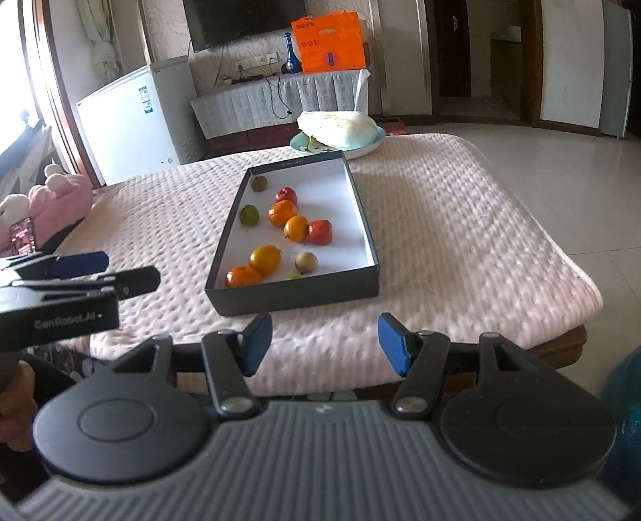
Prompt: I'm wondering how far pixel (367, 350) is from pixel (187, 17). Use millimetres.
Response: 2550 mm

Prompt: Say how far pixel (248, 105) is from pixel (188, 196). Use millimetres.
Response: 1490 mm

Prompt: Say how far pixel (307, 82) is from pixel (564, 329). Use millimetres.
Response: 1840 mm

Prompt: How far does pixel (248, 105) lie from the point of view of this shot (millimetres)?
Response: 1775 mm

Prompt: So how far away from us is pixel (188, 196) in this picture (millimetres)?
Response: 564 mm

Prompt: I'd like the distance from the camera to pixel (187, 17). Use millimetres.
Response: 1595 mm

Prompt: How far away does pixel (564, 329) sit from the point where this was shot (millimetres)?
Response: 204 mm

